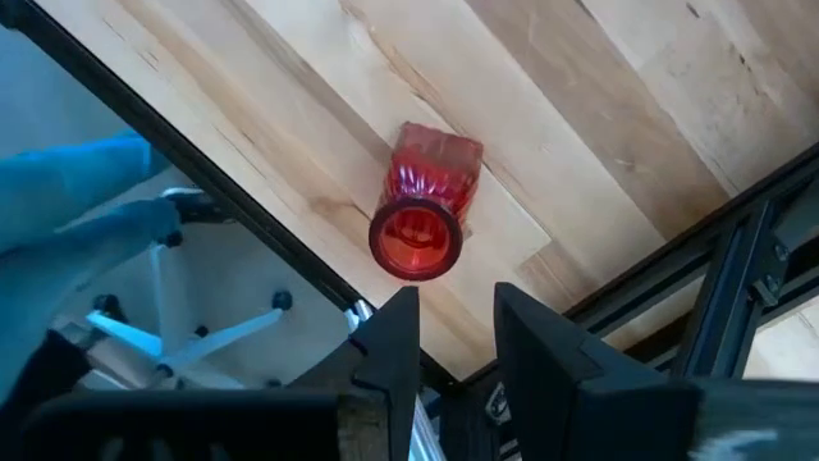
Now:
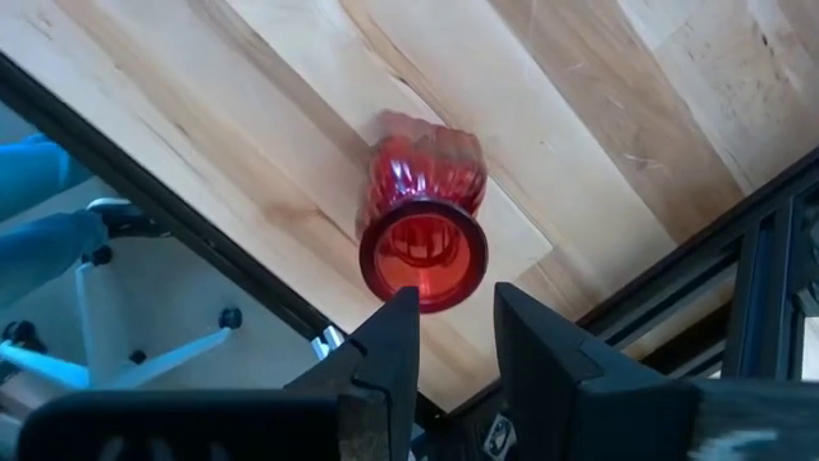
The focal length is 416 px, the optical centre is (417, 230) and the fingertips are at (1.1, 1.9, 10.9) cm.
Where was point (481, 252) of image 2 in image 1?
[458, 237]
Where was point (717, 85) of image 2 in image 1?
[698, 99]
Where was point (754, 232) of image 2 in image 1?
[729, 231]
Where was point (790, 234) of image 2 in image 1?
[758, 233]
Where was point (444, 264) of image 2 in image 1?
[436, 246]
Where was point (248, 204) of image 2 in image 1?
[298, 197]
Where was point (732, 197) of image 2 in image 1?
[718, 200]
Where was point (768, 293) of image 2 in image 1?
[729, 286]
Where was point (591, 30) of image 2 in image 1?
[581, 53]
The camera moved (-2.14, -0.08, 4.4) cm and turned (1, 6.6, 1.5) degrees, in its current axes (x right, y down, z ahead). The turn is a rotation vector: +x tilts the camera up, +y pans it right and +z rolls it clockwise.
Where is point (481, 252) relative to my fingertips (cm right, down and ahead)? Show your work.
In image 1: (458, 237)
Lens distortion: small
Without the rotation = (458, 237) rotated by (-1, -6.6, -1.5) degrees = (410, 244)
Shift in x = 410 − 481 = -71 px
Pixels from centre = 410 − 417 = -7 px
Depth = (focal length × move right − pixels from centre × move ahead) ÷ shift = (416 × (-2.14) − (-7) × 4.4) ÷ (-71) = (-890.24 − (-30.8)) ÷ (-71) = -859.44 ÷ (-71) = 12.1 cm
Right of the camera = (x − centre x) × depth ÷ focal length = (481 − 417) × 12.1 ÷ 416 = 1.9 cm
Down from the camera = (y − centre y) × depth ÷ focal length = (252 − 230) × 12.1 ÷ 416 = 0.6 cm
Offset = (right, down, depth) − fingertips = (1.9, 0.6, 12.1) − (1.1, 1.9, 10.9) = (0.8, -1.3, 1.2) cm
Between the fingers? no
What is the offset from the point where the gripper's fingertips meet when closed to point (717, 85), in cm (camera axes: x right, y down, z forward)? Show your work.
In image 1: (698, 99)
Lens distortion: small
Without the rotation = (698, 99) rotated by (-1, -6.6, -1.5) degrees = (629, 109)
Shift in x = 629 − 717 = -88 px
Pixels from centre = 629 − 417 = 212 px
Depth = (focal length × move right − pixels from centre × move ahead) ÷ shift = (416 × (-2.14) − 212 × 4.4) ÷ (-88) = (-890.24 − 932.8) ÷ (-88) = -1823.04 ÷ (-88) = 20.7 cm
Right of the camera ≈ 15.1 cm
Down from the camera ≈ -7.3 cm
Offset = (right, down, depth) − fingertips = (15.1, -7.3, 20.7) − (1.1, 1.9, 10.9) = (14.0, -9.2, 9.8) cm
Between the fingers? no
